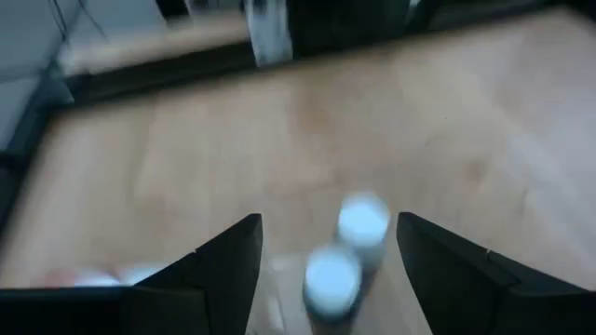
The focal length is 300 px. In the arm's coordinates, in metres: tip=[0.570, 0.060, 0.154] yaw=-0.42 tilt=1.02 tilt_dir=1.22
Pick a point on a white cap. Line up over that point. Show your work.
White cap: at (333, 270)
Where the gripper would land: (333, 275)
Offset right in the image ≈ 0.000 m
Offset up in the image ≈ 0.002 m
Image right, in the arm's axes = (cos(yaw), sin(yaw)) = (cos(-0.42), sin(-0.42)) = (0.913, -0.408)
Image up, in the arm's axes = (-sin(yaw), cos(yaw)) = (0.408, 0.913)
Move = offset right × image right + offset up × image up = 0.000 × (0.913, -0.408) + 0.002 × (0.408, 0.913) = (0.001, 0.002) m
New position = tip + move = (0.570, 0.060) + (0.001, 0.002) = (0.571, 0.062) m
Length of the move = √(0.001² + 0.002²) = 0.002 m
Lined up to begin with (within 0.02 m)? 0.002 < 0.02, so yes
